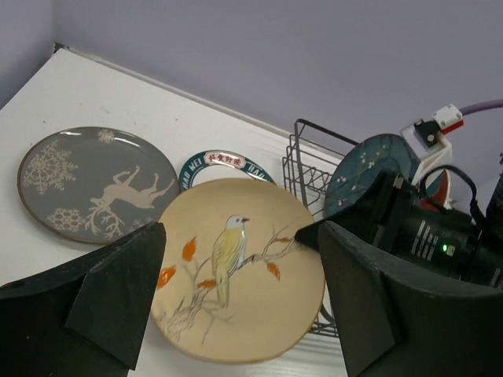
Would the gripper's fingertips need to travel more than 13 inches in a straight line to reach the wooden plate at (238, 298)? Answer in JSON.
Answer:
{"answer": false}
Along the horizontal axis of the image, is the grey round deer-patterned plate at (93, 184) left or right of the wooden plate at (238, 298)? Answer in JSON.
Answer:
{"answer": "left"}
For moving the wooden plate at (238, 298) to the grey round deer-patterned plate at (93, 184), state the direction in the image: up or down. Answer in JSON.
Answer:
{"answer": "up"}
